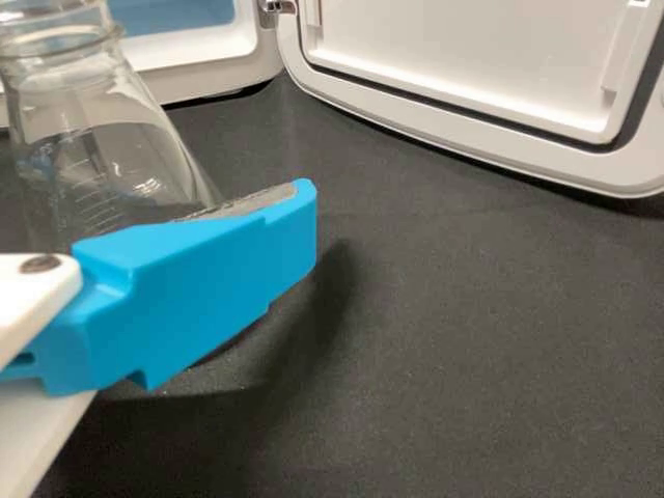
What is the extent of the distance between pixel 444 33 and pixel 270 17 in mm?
143

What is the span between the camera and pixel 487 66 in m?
0.223

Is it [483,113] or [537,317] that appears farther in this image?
[483,113]

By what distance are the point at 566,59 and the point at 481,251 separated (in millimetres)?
89

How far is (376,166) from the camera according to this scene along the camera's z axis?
0.845ft

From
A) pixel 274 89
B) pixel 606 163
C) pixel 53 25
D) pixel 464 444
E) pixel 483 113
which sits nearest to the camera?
pixel 53 25

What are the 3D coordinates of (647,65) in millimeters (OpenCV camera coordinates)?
(121, -70, 172)

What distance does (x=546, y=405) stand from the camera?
0.145 meters

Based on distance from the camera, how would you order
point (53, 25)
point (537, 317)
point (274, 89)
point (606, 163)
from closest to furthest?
point (53, 25) → point (537, 317) → point (606, 163) → point (274, 89)

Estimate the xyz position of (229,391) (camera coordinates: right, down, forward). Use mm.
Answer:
(-34, 49, 156)

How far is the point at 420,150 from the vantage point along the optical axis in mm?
267

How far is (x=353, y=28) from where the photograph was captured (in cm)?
27.4

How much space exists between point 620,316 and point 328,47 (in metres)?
0.230

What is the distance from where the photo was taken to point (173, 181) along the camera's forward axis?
151 millimetres

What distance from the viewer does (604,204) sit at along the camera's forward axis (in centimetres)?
21.7

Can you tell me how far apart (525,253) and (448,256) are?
32mm

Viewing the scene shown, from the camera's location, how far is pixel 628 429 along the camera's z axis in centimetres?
13.8

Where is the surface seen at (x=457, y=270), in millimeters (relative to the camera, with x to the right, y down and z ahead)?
(55, 9, 192)

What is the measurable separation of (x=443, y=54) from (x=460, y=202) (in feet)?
0.260

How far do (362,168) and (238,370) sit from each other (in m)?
0.140

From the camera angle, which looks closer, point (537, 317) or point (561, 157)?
point (537, 317)

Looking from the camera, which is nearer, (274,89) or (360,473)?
(360,473)

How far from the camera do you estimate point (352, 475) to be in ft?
0.436
